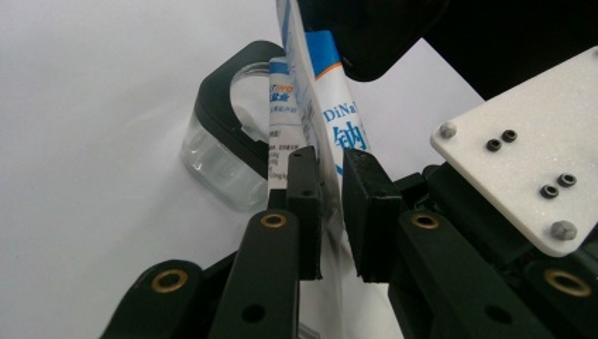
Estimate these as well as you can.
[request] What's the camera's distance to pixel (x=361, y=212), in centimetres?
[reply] approximately 7.9 cm
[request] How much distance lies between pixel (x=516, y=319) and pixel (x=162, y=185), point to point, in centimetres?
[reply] approximately 20.5 cm
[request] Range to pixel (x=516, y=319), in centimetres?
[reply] approximately 4.7 cm
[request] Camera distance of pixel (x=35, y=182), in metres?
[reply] approximately 0.177 m
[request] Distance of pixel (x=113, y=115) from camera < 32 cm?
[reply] yep
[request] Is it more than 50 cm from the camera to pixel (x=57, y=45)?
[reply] nope
